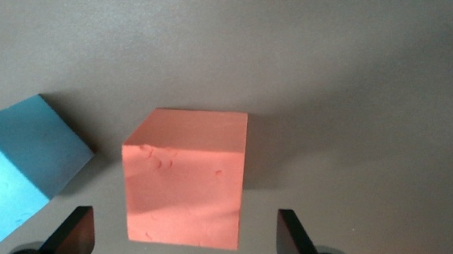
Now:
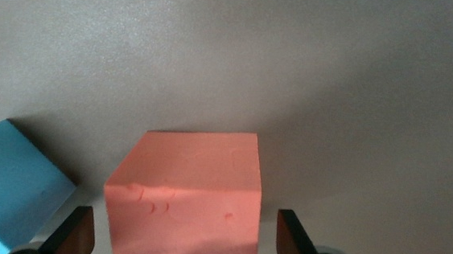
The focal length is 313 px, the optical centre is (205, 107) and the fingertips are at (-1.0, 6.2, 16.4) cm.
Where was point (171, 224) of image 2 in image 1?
[173, 177]
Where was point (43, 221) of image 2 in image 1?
[68, 178]
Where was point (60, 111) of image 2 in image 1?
[83, 89]
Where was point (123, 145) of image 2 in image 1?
[135, 120]
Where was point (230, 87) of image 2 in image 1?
[226, 73]
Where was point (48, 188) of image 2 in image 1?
[72, 153]
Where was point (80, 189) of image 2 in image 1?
[97, 155]
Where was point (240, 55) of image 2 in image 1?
[236, 47]
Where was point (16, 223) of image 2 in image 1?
[48, 177]
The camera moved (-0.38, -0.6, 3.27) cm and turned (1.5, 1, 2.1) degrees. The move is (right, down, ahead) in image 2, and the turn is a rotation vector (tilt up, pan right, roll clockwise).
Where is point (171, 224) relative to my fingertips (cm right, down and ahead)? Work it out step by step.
Match in image 1: (173, 177)
Lens distortion: small
With the camera's turn undone = (173, 177) rotated by (-1.5, -1, -2.1) degrees = (170, 187)
Disparity in y = 187 - 224 = -37 px
Pixels from centre = 187 - 107 = 80 px
Depth = (focal length * move down - pixels from centre * move ahead) / disparity = (313 * (-0.6) - 80 * 3.27) / (-37) = (-187.8 - 261.6) / (-37) = -449.4 / (-37) = 12.1 cm
Right of the camera = (x - centre x) * depth / focal length = (171 - 205) * 12.1 / 313 = -1.3 cm
Down from the camera = (y - centre y) * depth / focal length = (224 - 107) * 12.1 / 313 = 4.5 cm
Offset = (right, down, depth) - fingertips = (-1.3, 4.5, 12.1) - (-1.0, 6.2, 16.4) = (-0.3, -1.7, -4.3) cm
Would the fingertips close on that exact spot? no
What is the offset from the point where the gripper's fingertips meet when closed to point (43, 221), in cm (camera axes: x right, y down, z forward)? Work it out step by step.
Match in image 1: (68, 178)
Lens distortion: small
With the camera's turn undone = (68, 178) rotated by (-1.5, -1, -2.1) degrees = (63, 192)
Disparity in y = 192 - 221 = -29 px
Pixels from centre = 192 - 107 = 85 px
Depth = (focal length * move down - pixels from centre * move ahead) / disparity = (313 * (-0.6) - 85 * 3.27) / (-29) = (-187.8 - 277.95) / (-29) = -465.75 / (-29) = 16.1 cm
Right of the camera ~ -8.4 cm
Down from the camera ~ 6.0 cm
Offset = (right, down, depth) - fingertips = (-8.4, 6.0, 16.1) - (-1.0, 6.2, 16.4) = (-7.4, -0.2, -0.3) cm
Would the fingertips close on that exact spot? no
